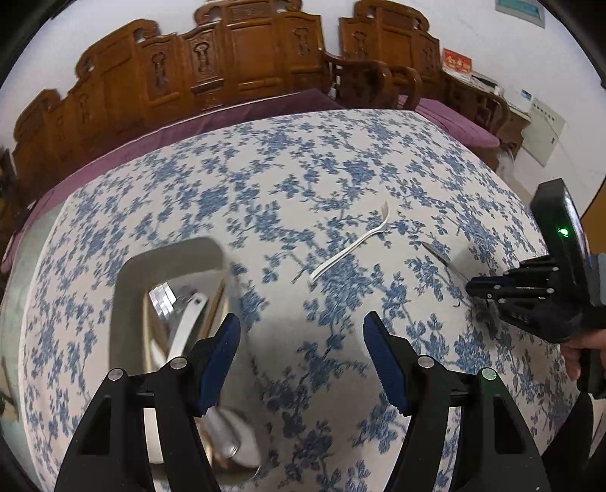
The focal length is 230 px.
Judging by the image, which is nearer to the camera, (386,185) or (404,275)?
(404,275)

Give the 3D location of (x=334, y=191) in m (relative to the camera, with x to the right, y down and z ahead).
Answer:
(0.044, -0.093, 0.316)

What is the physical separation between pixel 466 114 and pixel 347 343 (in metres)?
1.476

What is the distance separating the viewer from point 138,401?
2.27 inches

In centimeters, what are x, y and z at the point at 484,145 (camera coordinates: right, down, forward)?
(83.8, -51.6, 73.6)

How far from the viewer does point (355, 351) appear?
192mm

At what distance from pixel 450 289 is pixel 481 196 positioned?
23.2 cm

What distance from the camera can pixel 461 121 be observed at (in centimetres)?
79.5

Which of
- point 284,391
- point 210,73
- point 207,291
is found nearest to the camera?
point 284,391

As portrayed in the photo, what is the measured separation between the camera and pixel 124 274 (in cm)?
18.6

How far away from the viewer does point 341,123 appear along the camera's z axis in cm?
46.3

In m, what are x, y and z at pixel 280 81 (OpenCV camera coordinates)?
(-0.107, -0.856, 0.889)

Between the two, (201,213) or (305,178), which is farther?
(305,178)

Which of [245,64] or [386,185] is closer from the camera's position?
[386,185]

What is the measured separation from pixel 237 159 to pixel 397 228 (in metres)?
0.291

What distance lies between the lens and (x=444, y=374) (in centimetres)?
6.7

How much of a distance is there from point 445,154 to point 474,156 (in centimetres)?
10.7

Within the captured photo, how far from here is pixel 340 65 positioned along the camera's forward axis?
0.721 metres

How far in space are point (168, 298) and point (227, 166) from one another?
0.253 m

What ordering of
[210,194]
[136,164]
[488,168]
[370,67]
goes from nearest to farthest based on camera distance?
[210,194]
[488,168]
[136,164]
[370,67]

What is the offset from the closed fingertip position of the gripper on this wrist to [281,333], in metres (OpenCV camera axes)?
(-0.019, 0.035, 0.074)

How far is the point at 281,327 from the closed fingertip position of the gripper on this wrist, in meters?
0.085

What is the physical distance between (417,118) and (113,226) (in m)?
0.767

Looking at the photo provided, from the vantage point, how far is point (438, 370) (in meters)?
0.069

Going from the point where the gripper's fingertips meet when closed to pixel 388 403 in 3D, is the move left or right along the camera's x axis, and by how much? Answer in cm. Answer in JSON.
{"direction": "right", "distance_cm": 7.4}

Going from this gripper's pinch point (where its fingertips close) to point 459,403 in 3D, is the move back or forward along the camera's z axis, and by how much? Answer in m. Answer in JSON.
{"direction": "back", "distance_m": 0.072}

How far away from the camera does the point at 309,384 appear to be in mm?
177
